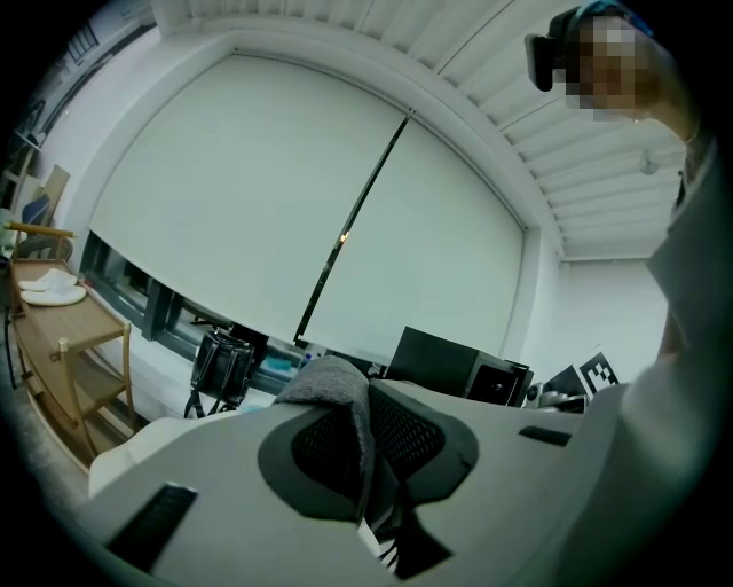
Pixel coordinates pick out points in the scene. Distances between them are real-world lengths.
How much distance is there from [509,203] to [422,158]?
1.13m

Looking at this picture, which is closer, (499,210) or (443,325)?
(443,325)

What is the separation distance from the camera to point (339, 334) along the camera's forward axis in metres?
0.85

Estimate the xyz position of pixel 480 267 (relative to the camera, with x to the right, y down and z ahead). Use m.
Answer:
(0.886, -0.203, 1.209)

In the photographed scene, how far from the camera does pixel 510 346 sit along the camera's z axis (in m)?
1.32

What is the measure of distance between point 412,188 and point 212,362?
4.596 feet

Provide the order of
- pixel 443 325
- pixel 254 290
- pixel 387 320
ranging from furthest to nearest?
1. pixel 443 325
2. pixel 387 320
3. pixel 254 290

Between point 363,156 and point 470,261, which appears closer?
point 363,156

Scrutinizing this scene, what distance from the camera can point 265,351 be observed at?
105.2 cm

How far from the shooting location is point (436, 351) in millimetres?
511

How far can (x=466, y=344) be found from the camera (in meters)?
1.18

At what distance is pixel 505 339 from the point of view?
1383mm

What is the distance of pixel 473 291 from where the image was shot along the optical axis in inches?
46.55

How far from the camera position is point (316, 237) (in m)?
0.79

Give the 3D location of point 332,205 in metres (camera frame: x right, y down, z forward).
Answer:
(-0.175, -0.445, 0.813)

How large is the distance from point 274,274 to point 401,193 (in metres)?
0.84

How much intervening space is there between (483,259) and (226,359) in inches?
68.63
